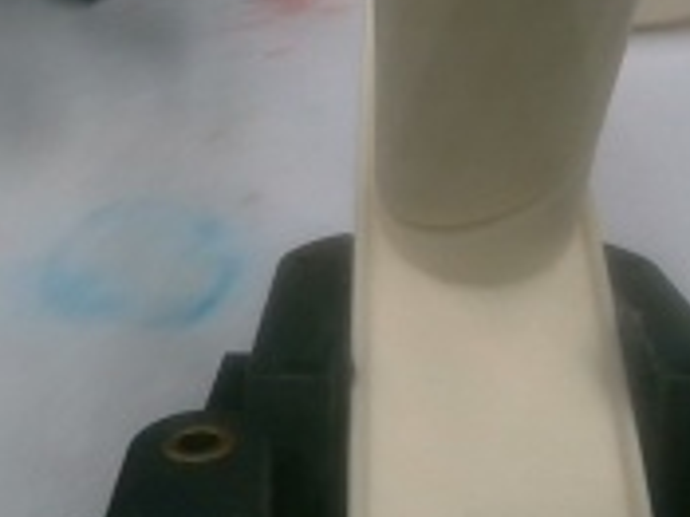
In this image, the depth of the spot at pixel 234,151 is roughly 257 millimetres.
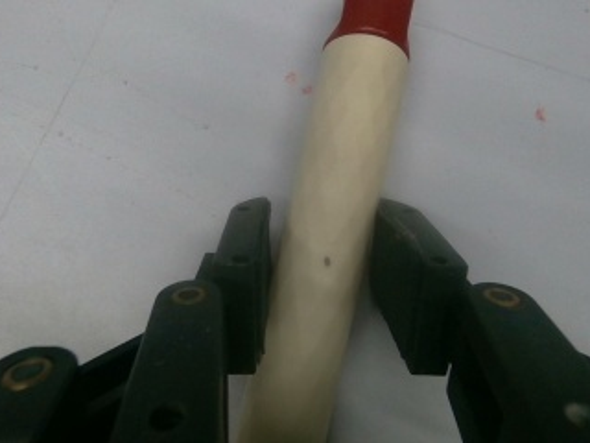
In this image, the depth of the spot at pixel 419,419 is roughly 107 millimetres.
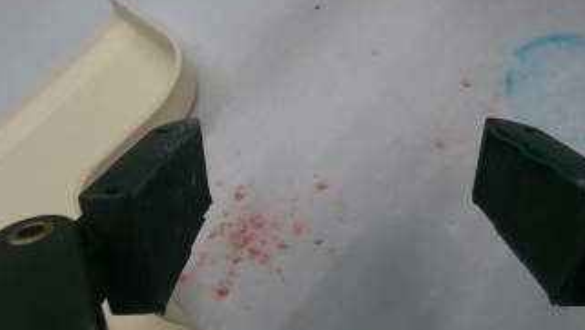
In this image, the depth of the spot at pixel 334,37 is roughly 181 millimetres.
